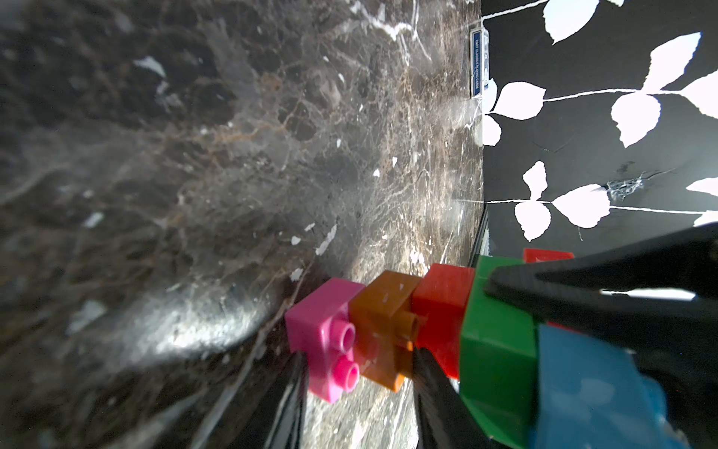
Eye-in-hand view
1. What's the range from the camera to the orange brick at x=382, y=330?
about 94 mm
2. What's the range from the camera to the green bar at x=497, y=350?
about 67 mm
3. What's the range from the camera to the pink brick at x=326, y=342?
about 91 mm
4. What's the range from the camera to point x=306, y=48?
about 102 mm
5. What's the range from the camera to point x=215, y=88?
about 73 mm
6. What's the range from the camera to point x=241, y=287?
about 82 mm
